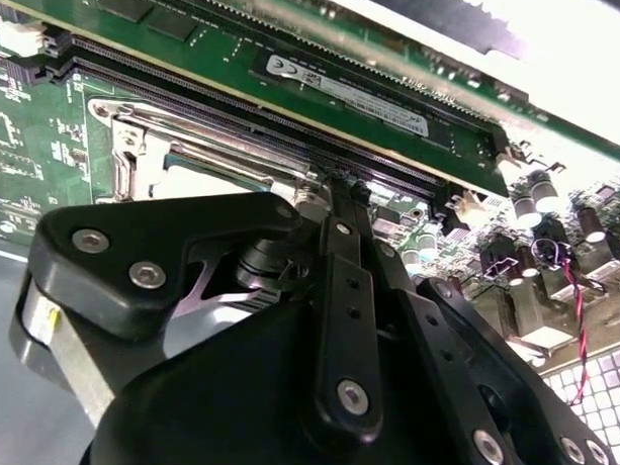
### Tell me which of point (x=611, y=340) and point (x=224, y=335) sits nearer to the lens.
point (x=224, y=335)

### Tell me which of point (x=537, y=217) and point (x=505, y=397) sits nearer to the lens.
point (x=505, y=397)

### Tell me which of point (x=462, y=189) and point (x=344, y=366) sits nearer to the lens.
point (x=344, y=366)

### Depth to point (x=453, y=224), please. (in inches) Round it. Leave out the unit.
6

